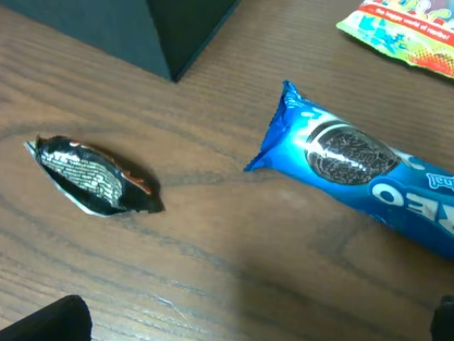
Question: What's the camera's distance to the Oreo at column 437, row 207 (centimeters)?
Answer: Around 17 cm.

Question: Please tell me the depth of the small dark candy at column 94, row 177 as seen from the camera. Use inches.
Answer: 8 in from the camera.

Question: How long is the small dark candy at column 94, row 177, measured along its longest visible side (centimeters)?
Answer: About 8 cm.

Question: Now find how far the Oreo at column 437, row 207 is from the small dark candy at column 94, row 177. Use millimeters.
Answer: Roughly 177 mm in a straight line.

